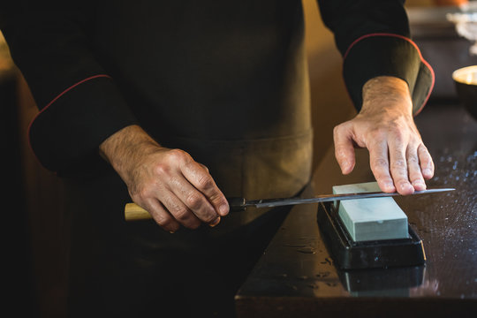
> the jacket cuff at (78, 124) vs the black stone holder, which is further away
the jacket cuff
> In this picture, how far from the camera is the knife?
0.771 m
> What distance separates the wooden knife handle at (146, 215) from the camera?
0.790 m
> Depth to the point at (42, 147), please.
0.906 m
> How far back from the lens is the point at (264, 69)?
0.968 m
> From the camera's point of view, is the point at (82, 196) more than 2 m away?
no
